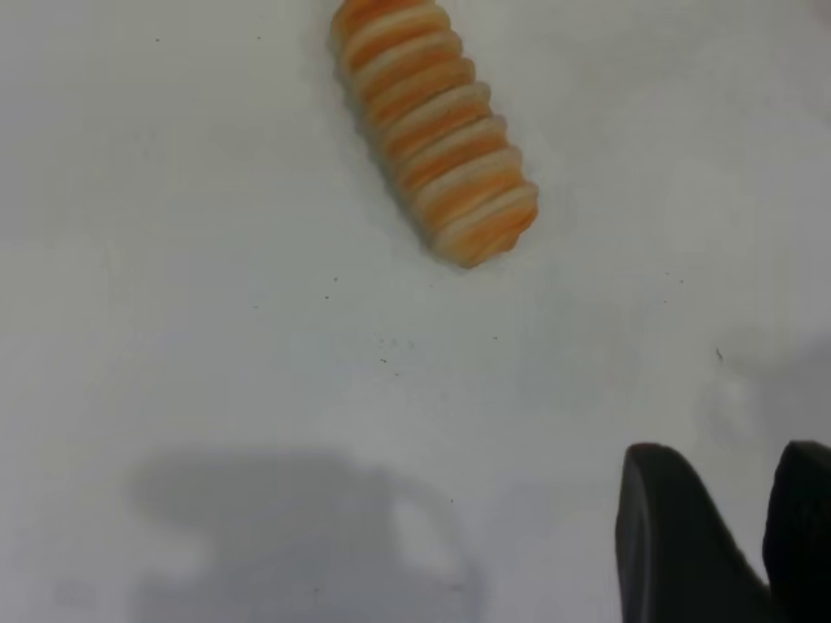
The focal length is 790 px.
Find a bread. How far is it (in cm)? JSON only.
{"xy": [436, 130], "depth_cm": 37.8}
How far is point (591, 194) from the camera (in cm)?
42.9
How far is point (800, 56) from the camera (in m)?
0.468
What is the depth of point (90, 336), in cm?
37.1
